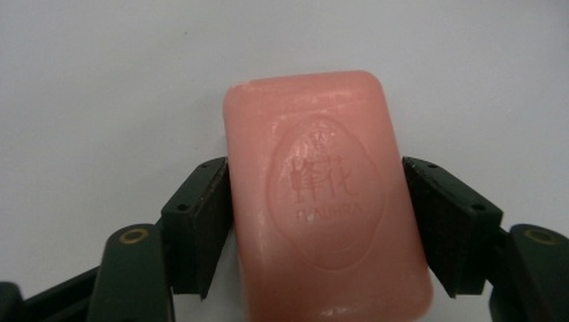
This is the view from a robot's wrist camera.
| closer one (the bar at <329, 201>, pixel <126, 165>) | bar at <329, 201> |
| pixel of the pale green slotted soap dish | no pale green slotted soap dish visible |
